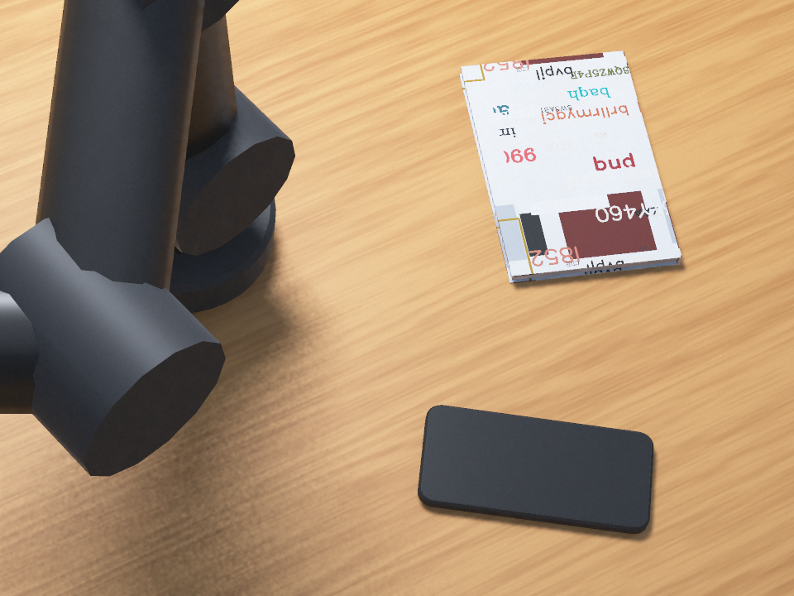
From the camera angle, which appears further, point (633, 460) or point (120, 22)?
point (633, 460)

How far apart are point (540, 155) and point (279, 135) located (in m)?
0.246

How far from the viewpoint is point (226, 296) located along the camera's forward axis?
70.21 inches

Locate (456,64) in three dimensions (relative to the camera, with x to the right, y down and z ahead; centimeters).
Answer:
(4.3, -16.5, 191.5)

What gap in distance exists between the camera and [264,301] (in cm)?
179.9

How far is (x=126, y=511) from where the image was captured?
1.709m

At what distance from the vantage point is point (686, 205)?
187.2 cm

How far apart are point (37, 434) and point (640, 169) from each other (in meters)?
0.459

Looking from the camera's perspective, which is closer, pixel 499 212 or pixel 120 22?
pixel 120 22

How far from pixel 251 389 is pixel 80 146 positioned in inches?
14.05

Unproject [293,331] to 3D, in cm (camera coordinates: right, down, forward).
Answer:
(-6.9, 2.2, 178.9)

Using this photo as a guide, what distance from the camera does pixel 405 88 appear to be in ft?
6.234

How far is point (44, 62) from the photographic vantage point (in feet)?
6.172

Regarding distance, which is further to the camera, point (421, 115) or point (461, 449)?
point (421, 115)

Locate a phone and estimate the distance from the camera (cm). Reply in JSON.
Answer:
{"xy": [536, 469], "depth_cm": 174.4}

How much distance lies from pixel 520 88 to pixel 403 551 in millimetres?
369

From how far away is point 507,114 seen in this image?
188.5 centimetres

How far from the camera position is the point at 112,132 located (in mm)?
1442
